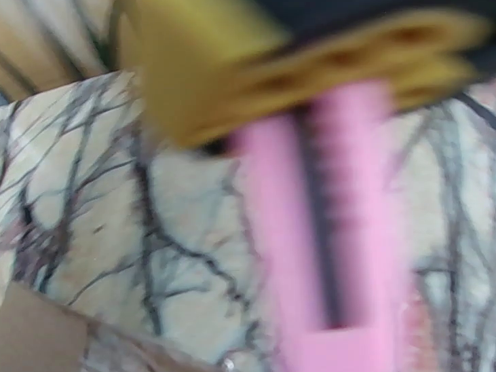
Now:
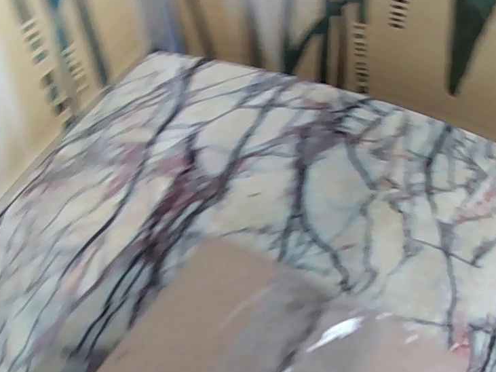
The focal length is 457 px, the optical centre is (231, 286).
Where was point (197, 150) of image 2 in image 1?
[31, 205]
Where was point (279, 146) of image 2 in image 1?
[112, 158]
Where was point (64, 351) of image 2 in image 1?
out of view
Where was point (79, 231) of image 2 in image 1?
out of view
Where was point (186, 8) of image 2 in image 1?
out of view
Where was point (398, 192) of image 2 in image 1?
hidden
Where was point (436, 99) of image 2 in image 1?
hidden
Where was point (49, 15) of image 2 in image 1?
out of view
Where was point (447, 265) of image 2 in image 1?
hidden
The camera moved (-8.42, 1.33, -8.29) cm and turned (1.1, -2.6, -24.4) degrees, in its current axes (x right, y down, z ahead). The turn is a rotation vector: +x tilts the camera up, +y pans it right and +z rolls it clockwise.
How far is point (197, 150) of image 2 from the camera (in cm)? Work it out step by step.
Same point in image 1: (31, 205)
Lens distortion: too large to triangulate
Estimated depth ≈ 47.5 cm
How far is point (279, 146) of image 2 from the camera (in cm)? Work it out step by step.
Same point in image 1: (112, 158)
Lens distortion: too large to triangulate
Estimated depth ≈ 46.6 cm
